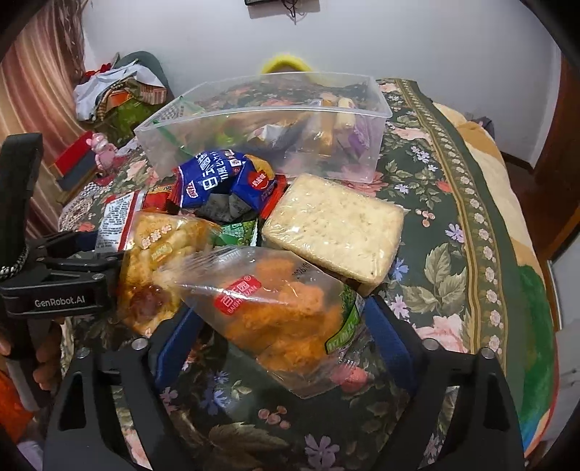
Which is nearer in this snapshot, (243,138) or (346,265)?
(346,265)

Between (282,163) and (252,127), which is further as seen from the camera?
(282,163)

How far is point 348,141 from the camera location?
0.160 metres

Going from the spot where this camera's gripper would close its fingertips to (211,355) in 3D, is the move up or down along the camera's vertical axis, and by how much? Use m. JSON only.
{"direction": "down", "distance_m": 0.028}

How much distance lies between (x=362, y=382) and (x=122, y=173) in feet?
1.328

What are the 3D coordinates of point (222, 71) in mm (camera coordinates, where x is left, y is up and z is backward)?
(403, 1120, -1138)

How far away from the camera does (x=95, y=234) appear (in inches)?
6.00

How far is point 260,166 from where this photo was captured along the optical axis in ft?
0.518

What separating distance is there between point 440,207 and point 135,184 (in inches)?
14.64

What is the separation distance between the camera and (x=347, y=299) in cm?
9.1

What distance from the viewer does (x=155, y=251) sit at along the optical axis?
0.362 feet

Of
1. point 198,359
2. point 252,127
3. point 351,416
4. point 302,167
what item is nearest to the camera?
point 351,416

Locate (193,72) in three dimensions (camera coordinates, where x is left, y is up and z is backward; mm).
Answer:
(629, 1173, -1145)

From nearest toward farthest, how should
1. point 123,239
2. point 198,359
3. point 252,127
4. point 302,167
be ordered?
point 198,359
point 123,239
point 252,127
point 302,167

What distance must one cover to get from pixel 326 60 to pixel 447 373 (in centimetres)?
146.9

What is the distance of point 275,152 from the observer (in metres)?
0.187

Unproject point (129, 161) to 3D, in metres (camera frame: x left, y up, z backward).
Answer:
(0.266, 0.136, -0.303)

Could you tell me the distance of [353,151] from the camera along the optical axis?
6.59 inches

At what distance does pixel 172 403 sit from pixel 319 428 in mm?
76

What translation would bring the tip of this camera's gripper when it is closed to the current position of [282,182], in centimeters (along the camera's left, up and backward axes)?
(0.1, 8.8, -6.4)

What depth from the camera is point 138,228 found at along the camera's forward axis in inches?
4.66

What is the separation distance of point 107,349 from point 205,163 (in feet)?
0.536

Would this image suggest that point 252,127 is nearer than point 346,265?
No

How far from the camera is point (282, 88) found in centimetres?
26.1

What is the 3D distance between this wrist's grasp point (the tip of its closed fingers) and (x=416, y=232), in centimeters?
10.9

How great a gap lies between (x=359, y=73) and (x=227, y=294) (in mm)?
1462

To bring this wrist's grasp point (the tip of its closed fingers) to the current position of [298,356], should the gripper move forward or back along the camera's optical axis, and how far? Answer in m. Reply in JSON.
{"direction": "back", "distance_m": 0.049}
